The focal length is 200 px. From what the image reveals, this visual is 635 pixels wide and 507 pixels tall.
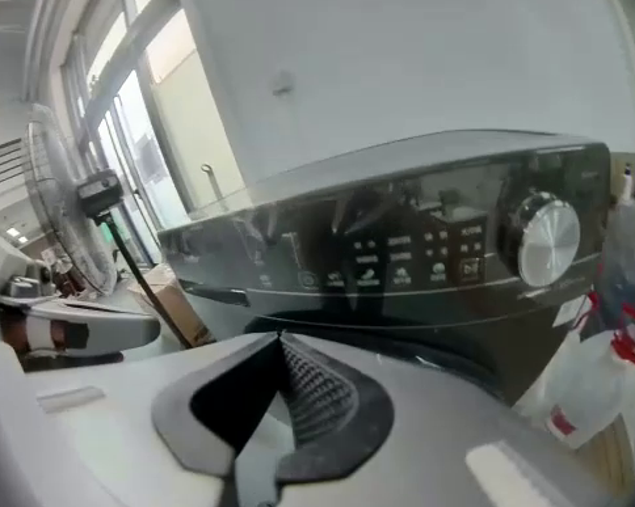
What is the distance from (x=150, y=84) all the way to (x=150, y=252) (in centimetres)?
231.8

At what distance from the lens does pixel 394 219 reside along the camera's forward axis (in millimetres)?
149

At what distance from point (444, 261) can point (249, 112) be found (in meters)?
1.041

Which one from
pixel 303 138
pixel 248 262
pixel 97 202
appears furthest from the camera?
pixel 303 138

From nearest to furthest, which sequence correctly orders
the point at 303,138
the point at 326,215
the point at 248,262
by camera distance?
the point at 326,215 → the point at 248,262 → the point at 303,138

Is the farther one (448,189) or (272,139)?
(272,139)

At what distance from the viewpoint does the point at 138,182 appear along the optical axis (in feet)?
5.445

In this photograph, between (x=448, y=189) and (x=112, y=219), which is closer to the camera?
(x=448, y=189)

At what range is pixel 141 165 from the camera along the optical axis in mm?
1564

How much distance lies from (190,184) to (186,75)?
0.928m

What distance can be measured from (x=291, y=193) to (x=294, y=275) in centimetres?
8.5

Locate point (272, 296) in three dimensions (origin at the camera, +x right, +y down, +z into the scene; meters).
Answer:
(-0.054, 0.054, 0.235)

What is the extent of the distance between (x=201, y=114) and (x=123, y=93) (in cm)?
143.8

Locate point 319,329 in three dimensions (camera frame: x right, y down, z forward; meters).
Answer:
(0.004, 0.091, 0.234)

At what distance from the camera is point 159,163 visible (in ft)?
4.834

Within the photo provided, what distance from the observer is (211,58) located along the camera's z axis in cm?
65.4

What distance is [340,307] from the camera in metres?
0.208

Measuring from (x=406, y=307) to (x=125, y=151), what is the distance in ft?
9.601

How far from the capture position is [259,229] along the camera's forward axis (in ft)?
0.629

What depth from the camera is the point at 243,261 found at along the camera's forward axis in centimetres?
22.2

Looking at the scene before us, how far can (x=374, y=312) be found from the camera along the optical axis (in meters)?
0.198

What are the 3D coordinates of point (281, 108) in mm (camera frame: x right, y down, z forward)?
(-143, -667, 761)

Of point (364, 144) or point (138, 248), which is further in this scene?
point (138, 248)
